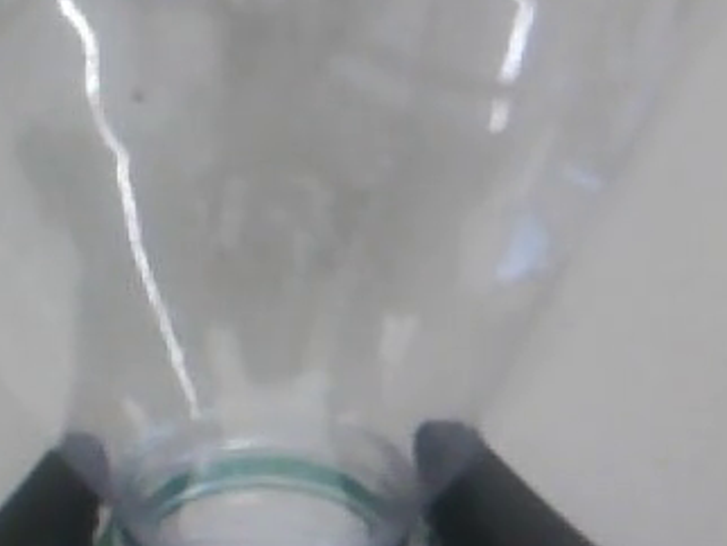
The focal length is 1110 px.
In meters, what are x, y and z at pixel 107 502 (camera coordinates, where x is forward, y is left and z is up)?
(0.108, 0.025, -0.023)

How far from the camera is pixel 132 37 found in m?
0.123

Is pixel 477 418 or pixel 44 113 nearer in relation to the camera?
pixel 44 113

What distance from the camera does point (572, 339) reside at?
0.149m

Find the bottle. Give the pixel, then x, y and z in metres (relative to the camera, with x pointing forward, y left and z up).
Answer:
(276, 165), at (0.134, 0.010, 0.013)

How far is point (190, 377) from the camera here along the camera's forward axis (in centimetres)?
14.6

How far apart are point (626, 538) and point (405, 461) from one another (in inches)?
1.59

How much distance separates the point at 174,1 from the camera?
122 mm

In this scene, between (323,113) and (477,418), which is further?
(477,418)

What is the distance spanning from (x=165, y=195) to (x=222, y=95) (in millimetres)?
15

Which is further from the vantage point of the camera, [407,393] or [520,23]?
[407,393]

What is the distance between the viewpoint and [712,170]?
5.50 inches

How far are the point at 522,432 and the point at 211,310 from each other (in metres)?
0.047

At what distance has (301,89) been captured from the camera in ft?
0.424

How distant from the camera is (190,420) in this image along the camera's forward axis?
148mm

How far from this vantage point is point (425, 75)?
0.428ft

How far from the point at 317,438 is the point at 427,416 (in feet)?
0.053

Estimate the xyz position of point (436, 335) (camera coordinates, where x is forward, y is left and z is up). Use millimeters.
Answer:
(146, -9, -8)
